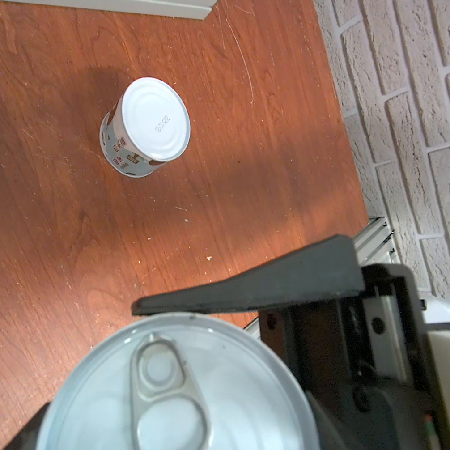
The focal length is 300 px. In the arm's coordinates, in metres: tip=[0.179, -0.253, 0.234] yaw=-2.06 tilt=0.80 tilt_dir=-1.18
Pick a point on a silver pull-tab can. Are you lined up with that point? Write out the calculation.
Silver pull-tab can: pixel (178, 418)
Going straight down, the gripper lands at: (178, 417)
Offset right in the image ≈ -0.008 m
Offset up in the image ≈ 0.006 m
Image right, in the arm's axes = (cos(yaw), sin(yaw)) = (cos(-2.06), sin(-2.06)) = (-0.470, -0.883)
Image up, in the arm's axes = (-sin(yaw), cos(yaw)) = (0.883, -0.470)
Move = offset right × image right + offset up × image up = -0.008 × (-0.470, -0.883) + 0.006 × (0.883, -0.470) = (0.009, 0.004) m
New position = tip + move = (0.179, -0.253) + (0.009, 0.004) = (0.188, -0.249) m
Length of the move = √(0.009² + 0.004²) = 0.010 m
Lined up (within 0.02 m)? 0.010 < 0.02, so yes
